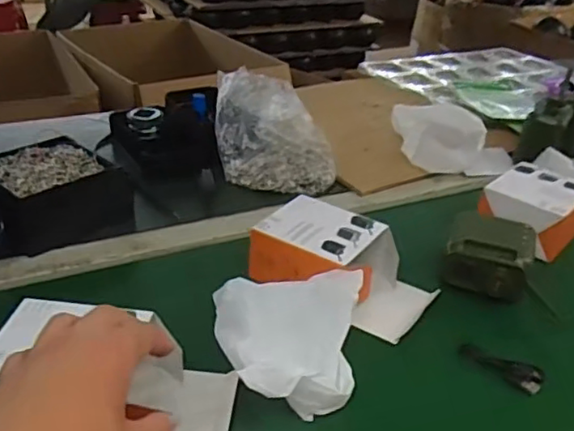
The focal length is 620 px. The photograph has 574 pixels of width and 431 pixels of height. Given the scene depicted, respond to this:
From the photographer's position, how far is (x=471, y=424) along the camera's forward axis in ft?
1.863

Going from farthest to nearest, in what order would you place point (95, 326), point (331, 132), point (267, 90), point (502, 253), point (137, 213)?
point (331, 132) > point (267, 90) > point (137, 213) > point (502, 253) > point (95, 326)

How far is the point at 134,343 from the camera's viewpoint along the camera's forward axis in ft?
1.137

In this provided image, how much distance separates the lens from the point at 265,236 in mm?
626

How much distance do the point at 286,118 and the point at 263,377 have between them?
19.27 inches

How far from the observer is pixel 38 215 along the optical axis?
691 millimetres

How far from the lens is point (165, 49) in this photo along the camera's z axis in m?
2.075

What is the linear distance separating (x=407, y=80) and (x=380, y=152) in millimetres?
396

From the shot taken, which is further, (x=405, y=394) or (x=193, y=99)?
(x=193, y=99)

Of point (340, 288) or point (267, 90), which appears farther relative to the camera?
point (267, 90)

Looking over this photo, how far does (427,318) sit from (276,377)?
21.9 centimetres

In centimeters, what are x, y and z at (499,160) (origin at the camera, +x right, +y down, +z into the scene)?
(32.6, -8.4, 94.7)

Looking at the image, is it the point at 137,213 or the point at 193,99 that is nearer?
the point at 137,213

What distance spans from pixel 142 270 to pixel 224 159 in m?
0.187

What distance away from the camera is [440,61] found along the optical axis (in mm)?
1417

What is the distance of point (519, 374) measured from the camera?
550 millimetres

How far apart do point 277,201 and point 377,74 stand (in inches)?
23.57

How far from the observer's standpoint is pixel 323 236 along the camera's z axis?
62.5 cm

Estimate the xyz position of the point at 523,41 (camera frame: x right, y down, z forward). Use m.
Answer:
(0.850, -0.625, 2.229)

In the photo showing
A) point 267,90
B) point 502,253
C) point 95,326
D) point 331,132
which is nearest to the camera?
point 95,326

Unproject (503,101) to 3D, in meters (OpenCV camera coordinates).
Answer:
(0.392, -0.205, 1.119)

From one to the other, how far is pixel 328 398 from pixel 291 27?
237.1 cm

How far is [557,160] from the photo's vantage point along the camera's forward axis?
0.859 meters
